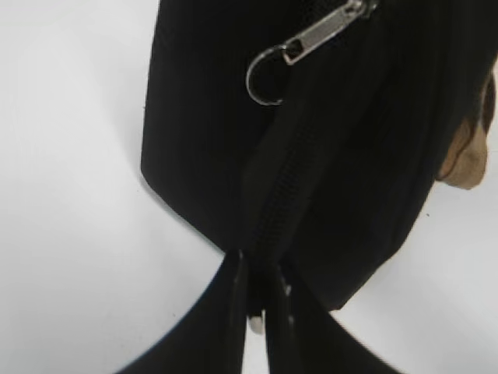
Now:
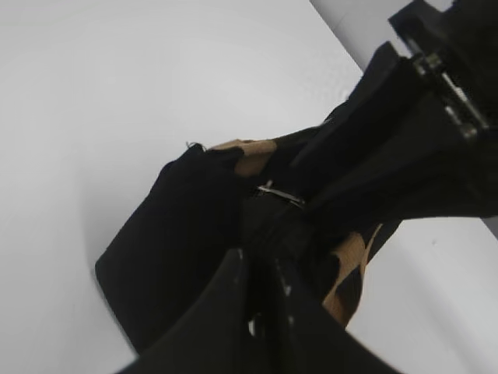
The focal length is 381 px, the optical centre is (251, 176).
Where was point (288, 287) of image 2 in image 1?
on the gripper
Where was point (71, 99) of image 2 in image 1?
out of view
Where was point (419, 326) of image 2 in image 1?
out of view
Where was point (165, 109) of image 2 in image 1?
out of view
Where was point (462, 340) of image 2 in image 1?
out of view
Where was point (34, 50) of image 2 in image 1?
out of view
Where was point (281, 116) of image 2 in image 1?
out of view
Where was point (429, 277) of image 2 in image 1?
out of view
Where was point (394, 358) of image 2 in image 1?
out of view
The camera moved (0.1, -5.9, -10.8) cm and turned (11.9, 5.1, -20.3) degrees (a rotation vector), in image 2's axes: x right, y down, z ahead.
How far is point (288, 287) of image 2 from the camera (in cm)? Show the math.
Same point in image 1: it moves with the camera, so can't triangulate
Estimated depth ≈ 9.2 cm
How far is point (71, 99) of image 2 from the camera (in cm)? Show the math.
Same point in image 1: out of view, so can't triangulate
Estimated depth ≈ 39.6 cm
